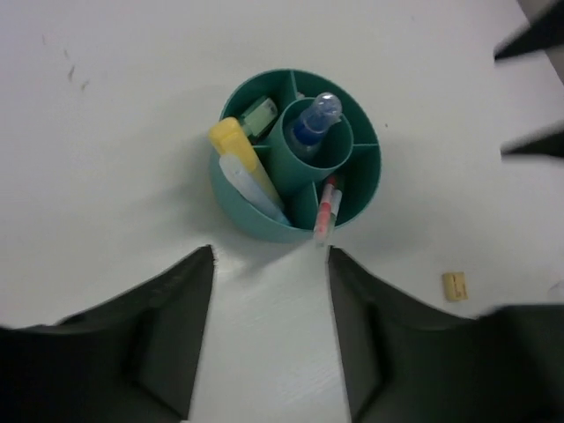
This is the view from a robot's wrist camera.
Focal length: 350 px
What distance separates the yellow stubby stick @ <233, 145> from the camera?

9.7 in.

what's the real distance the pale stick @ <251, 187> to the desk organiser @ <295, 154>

1.8 in.

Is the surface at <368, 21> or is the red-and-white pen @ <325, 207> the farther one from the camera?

The surface at <368, 21>.

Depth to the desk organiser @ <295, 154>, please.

10.8 in.

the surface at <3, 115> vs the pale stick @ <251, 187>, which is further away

The surface at <3, 115>.

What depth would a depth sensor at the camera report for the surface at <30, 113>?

12.4 in.

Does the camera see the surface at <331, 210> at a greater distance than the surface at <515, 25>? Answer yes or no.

No.

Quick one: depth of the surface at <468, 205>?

18.2 in.

